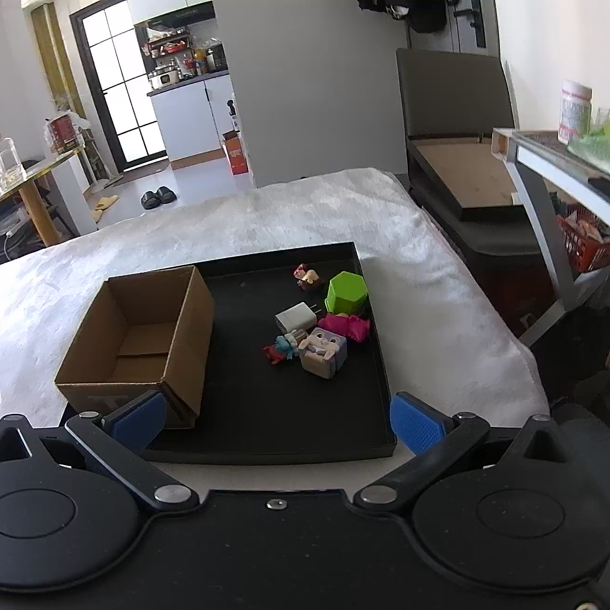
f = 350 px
Rotate the picture 90 degrees anticlockwise: which edge, top or bottom, is the small cardboard box at (143, 333) now closer to?
a: bottom b: top
a: bottom
On which side should I place a label so it sits over the white bed cover at (5, 327), left or right?
a: right b: left
b: left
If you swept your gaze across the photo from one side edge to the other, which edge, left or right, should you start from to reach the white bed cover at (5, 327) as early as possible?
a: left b: right
a: left
